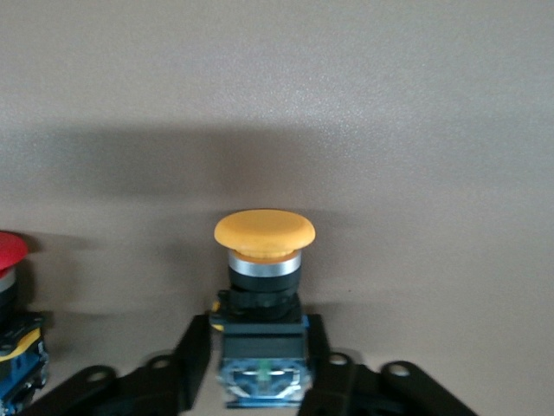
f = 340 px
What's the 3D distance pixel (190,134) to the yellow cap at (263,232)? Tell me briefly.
Somewhere around 2.1 inches.
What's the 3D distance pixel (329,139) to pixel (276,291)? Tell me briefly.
Somewhere around 2.6 inches.
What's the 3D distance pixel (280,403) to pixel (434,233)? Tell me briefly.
Somewhere around 4.0 inches.
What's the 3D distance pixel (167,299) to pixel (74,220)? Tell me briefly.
Somewhere around 2.1 inches.
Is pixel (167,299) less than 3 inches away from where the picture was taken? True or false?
false
